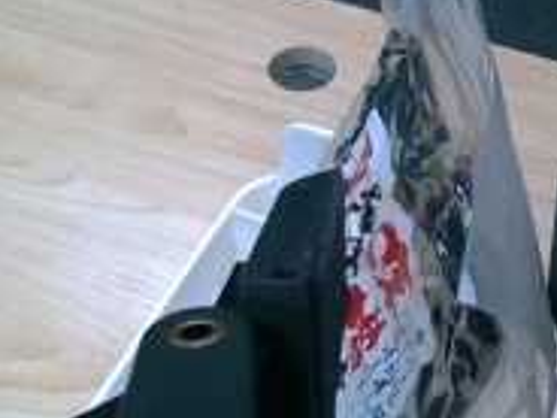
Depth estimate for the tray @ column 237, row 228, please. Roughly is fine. Close to 35 centimeters.
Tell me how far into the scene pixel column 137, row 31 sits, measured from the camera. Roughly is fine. Its depth is about 52 centimeters.
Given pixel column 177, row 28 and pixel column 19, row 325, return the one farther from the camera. Probably pixel column 177, row 28.
